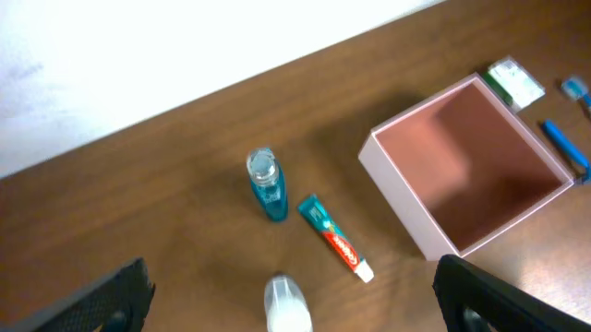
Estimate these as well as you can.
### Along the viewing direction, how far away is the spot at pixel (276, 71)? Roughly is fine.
The spot at pixel (276, 71) sits about 22 in away.

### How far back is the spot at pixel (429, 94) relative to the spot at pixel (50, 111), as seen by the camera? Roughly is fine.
4 in more distance.

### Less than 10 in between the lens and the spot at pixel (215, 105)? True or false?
false

